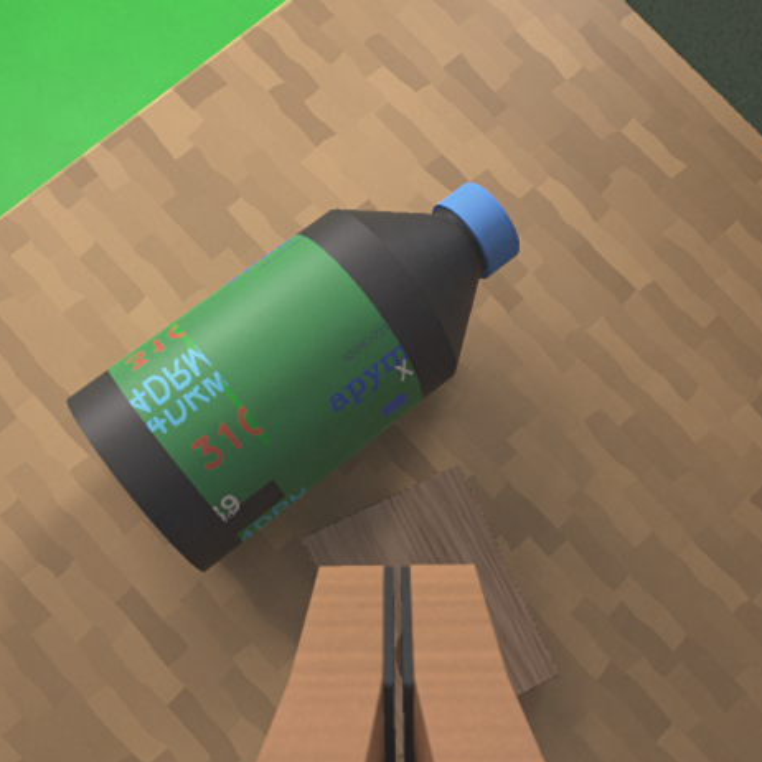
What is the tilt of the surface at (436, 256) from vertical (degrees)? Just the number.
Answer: 53
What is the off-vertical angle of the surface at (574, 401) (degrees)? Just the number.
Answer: 90
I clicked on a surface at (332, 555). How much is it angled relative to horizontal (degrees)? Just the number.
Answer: 0
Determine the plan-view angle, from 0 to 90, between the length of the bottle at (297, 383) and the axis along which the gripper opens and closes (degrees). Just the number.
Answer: 38
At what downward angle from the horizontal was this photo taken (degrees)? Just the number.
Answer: 77
